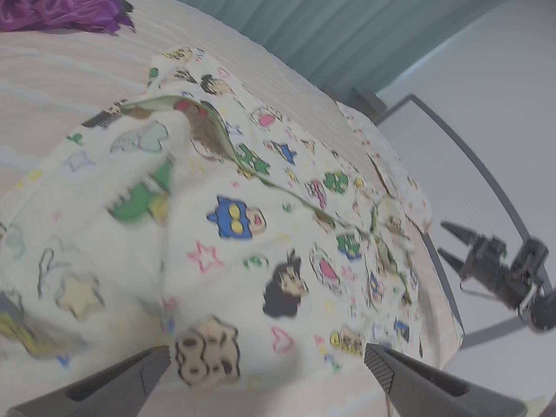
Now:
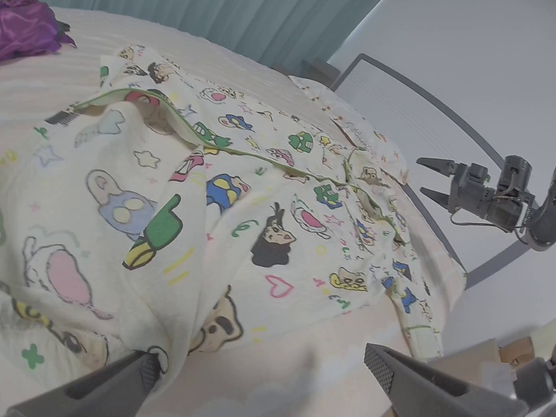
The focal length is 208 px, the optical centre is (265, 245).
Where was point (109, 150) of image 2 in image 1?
[145, 160]
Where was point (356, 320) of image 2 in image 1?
[344, 383]
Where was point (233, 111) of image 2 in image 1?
[278, 138]
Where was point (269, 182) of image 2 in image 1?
[296, 222]
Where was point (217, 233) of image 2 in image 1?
[235, 269]
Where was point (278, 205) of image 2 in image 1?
[295, 252]
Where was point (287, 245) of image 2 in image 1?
[298, 296]
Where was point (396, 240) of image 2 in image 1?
[404, 298]
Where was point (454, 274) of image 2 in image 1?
[452, 333]
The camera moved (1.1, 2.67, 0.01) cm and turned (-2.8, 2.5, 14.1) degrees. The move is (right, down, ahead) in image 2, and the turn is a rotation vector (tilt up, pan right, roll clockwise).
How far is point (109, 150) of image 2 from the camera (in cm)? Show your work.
In image 1: (145, 160)
Lens distortion: too large to triangulate
Estimated depth ~ 12.1 cm
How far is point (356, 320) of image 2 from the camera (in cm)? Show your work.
In image 1: (344, 383)
Lens distortion: too large to triangulate
Estimated depth ~ 17.4 cm
